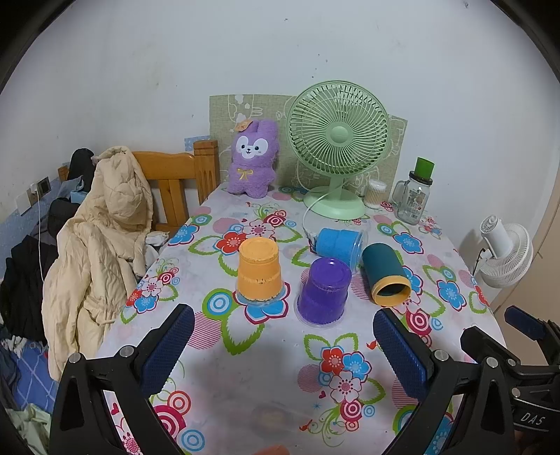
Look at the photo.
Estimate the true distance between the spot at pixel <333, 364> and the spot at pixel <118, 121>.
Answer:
37.7 inches
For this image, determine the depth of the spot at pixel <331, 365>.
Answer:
9.2 inches
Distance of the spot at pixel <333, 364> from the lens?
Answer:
9.3 inches
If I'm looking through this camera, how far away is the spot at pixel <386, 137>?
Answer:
14.4 inches
